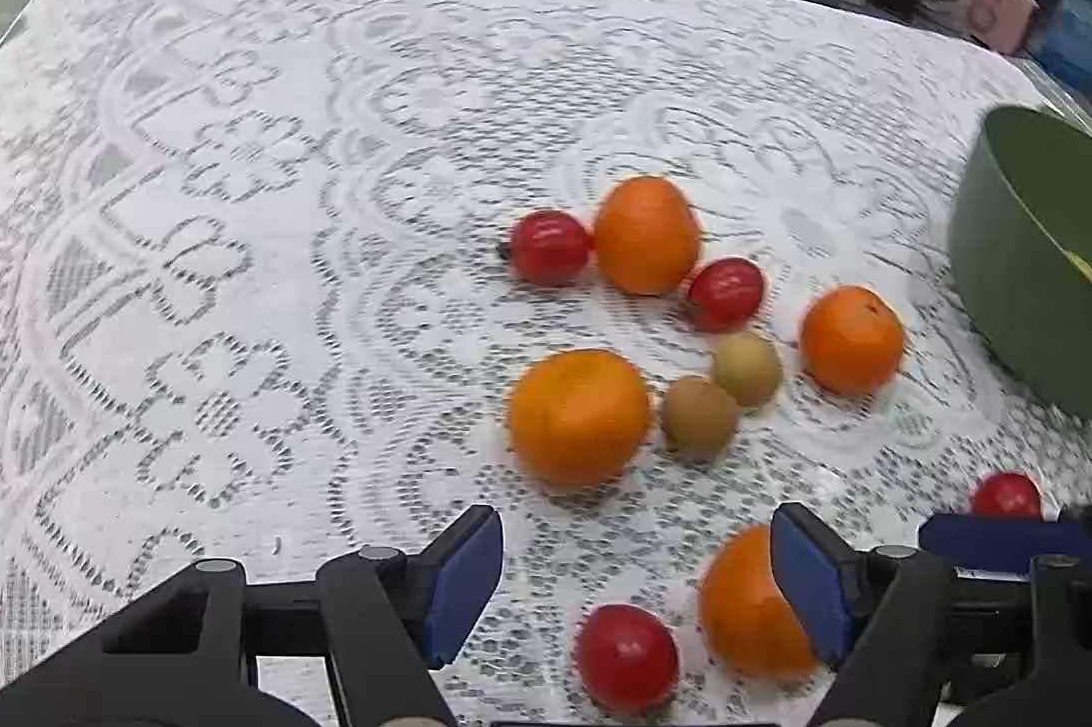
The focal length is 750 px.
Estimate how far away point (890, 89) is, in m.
0.537
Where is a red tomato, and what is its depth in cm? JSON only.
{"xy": [728, 291], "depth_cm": 29.2}
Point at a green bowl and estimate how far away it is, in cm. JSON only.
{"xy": [1039, 191], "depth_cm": 41.6}
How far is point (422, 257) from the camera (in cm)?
28.9
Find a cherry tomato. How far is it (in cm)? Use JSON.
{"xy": [628, 661], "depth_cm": 18.6}
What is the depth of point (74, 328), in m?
0.220
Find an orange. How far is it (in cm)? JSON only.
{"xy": [578, 413], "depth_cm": 22.1}
